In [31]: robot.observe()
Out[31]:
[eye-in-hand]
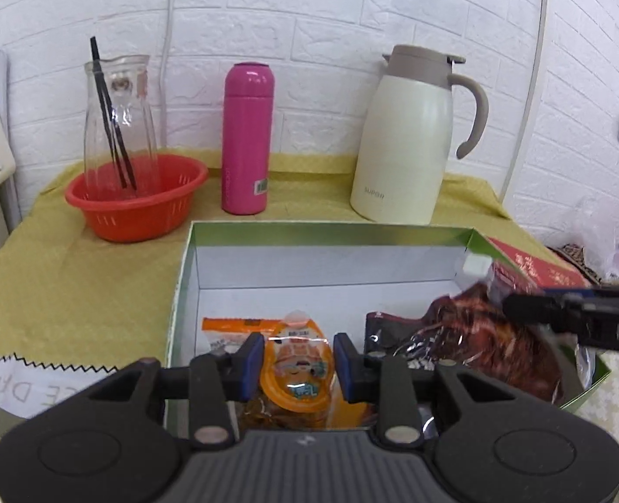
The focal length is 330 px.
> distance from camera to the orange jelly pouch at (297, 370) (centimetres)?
15 centimeters
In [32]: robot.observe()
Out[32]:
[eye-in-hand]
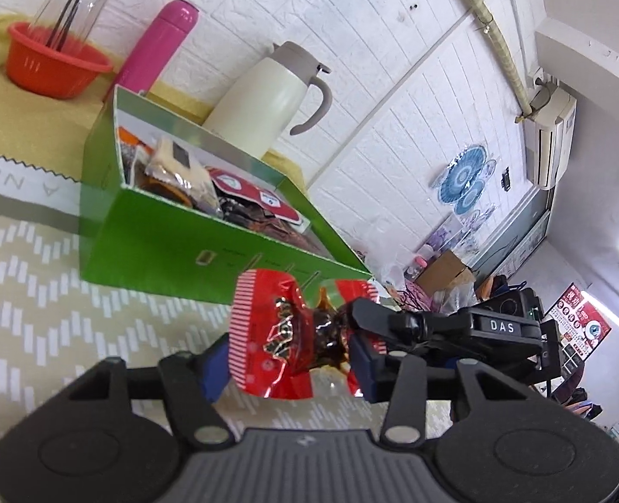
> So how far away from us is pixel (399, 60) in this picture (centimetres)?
71 centimeters
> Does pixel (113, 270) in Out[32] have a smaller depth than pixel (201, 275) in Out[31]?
yep
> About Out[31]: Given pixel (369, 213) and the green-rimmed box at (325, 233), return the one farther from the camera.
pixel (369, 213)
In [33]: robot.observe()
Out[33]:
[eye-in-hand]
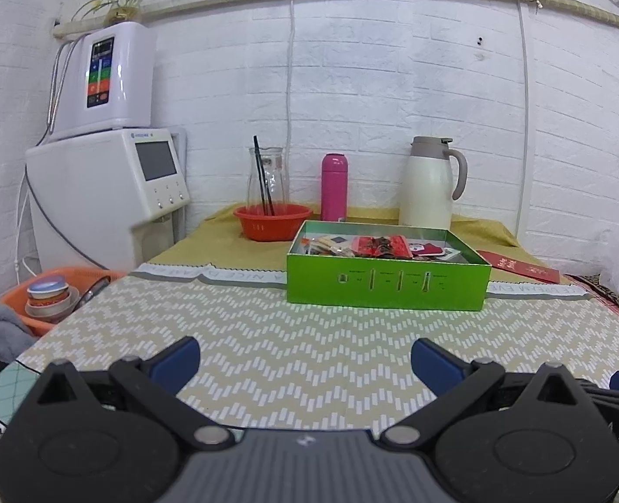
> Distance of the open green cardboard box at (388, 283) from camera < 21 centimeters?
nope
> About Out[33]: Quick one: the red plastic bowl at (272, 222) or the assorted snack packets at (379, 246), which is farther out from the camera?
the red plastic bowl
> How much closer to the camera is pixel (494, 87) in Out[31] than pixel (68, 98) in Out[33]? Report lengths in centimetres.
11 centimeters
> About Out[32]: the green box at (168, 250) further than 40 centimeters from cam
nope
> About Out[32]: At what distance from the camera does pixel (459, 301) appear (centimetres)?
133 centimeters
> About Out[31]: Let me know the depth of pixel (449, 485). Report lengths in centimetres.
4 centimeters
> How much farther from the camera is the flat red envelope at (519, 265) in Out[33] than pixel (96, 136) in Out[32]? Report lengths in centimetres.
38 centimeters
